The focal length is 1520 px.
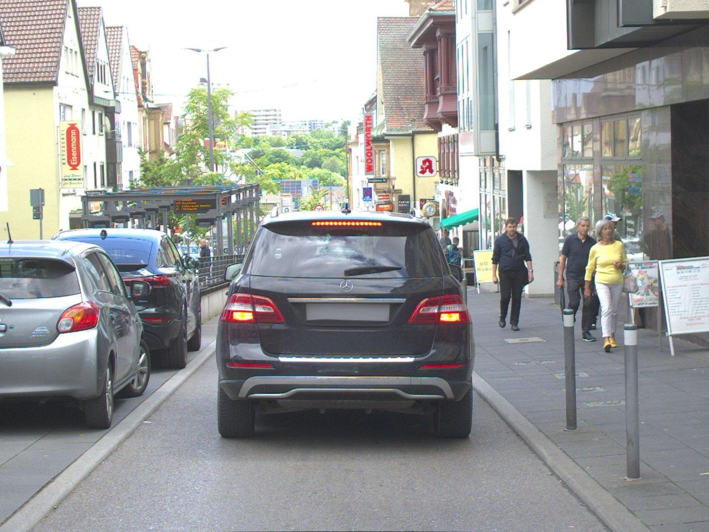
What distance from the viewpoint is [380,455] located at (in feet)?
35.8

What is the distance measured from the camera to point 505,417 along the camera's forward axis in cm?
1319

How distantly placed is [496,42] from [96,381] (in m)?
32.4

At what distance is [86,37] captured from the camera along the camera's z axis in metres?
72.3

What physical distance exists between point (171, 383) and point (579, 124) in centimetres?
1402

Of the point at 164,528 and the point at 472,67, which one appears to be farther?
the point at 472,67

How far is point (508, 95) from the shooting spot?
39101 mm

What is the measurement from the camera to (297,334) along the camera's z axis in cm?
1060

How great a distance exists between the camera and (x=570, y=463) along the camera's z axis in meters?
10.2

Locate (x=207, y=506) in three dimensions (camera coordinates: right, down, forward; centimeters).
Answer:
(-84, 137, 869)

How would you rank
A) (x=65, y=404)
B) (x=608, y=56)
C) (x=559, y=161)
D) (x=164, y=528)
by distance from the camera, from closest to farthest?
1. (x=164, y=528)
2. (x=65, y=404)
3. (x=608, y=56)
4. (x=559, y=161)

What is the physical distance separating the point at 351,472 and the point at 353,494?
700 mm

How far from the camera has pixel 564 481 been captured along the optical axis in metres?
9.75

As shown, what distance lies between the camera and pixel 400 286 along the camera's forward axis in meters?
10.6

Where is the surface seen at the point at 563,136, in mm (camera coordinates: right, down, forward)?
(4445, -2734, 32250)

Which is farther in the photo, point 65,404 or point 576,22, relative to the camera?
point 576,22

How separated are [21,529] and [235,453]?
3102mm

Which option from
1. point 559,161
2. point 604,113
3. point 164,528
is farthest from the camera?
point 559,161

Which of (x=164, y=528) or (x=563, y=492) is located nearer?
(x=164, y=528)

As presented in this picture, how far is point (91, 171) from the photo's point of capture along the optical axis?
67612mm

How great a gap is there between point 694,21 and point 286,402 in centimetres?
822

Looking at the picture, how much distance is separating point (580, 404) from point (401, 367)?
12.3 ft

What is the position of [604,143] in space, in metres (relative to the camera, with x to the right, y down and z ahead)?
(4.34, -2.11, 26.42)
